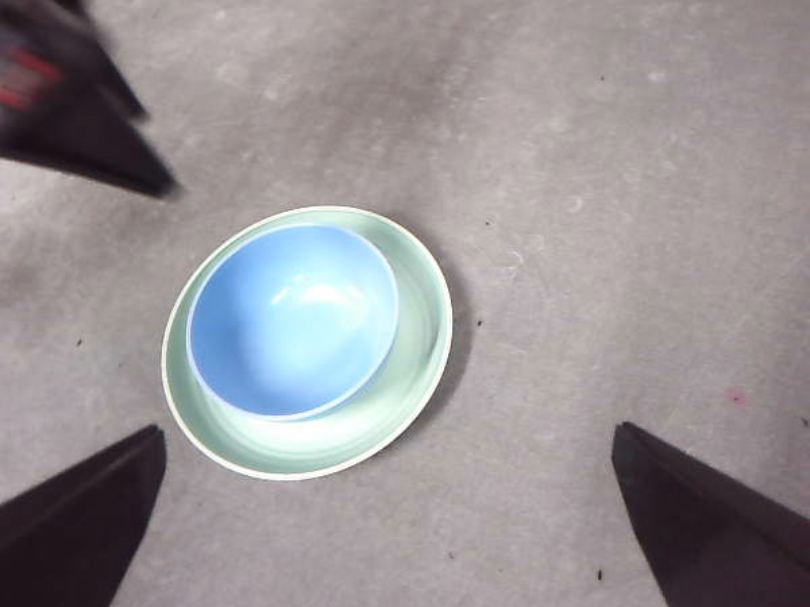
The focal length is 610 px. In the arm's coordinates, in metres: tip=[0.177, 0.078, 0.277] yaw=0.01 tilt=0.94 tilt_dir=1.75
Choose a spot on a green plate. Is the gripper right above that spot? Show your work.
Green plate: at (326, 444)
Where the gripper would land: (489, 593)
Error right in the image ≈ -0.097 m
Error up in the image ≈ 0.087 m
Image right, in the arm's axes = (cos(yaw), sin(yaw)) = (cos(0.01), sin(0.01)) = (1.000, 0.010)
Image up, in the arm's axes = (-sin(yaw), cos(yaw)) = (-0.010, 1.000)
Move = error right * image right + error up * image up = -0.097 * (1.000, 0.010) + 0.087 * (-0.010, 1.000) = (-0.098, 0.086) m
Target = tip + move = (0.177, 0.078) + (-0.098, 0.086) = (0.079, 0.164) m
Length of the move = sqrt((-0.098)^2 + 0.086^2) = 0.130 m
Lined up (within 0.02 m)? 0.130 >= 0.02, so no
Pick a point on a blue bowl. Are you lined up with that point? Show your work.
Blue bowl: at (294, 313)
Where the gripper would land: (489, 593)
Error right in the image ≈ -0.123 m
Error up in the image ≈ 0.182 m
Image right, in the arm's axes = (cos(yaw), sin(yaw)) = (cos(0.01), sin(0.01)) = (1.000, 0.010)
Image up, in the arm's axes = (-sin(yaw), cos(yaw)) = (-0.010, 1.000)
Move = error right * image right + error up * image up = -0.123 * (1.000, 0.010) + 0.182 * (-0.010, 1.000) = (-0.125, 0.181) m
Target = tip + move = (0.177, 0.078) + (-0.125, 0.181) = (0.052, 0.259) m
Length of the move = sqrt((-0.125)^2 + 0.181^2) = 0.220 m
Lined up (within 0.02 m)? 0.220 >= 0.02, so no
